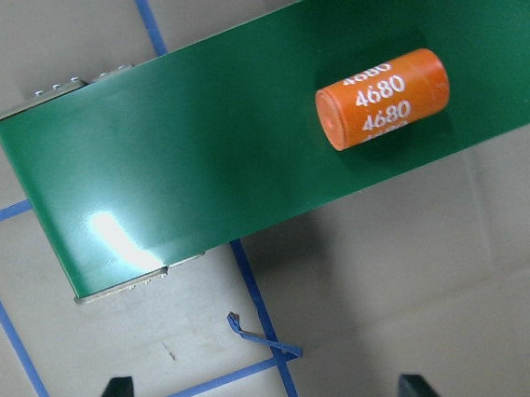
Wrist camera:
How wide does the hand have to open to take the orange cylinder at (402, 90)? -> In reality, the orange cylinder at (402, 90) is 0.045 m wide.
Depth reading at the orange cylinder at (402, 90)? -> The orange cylinder at (402, 90) appears at a camera distance of 0.293 m.
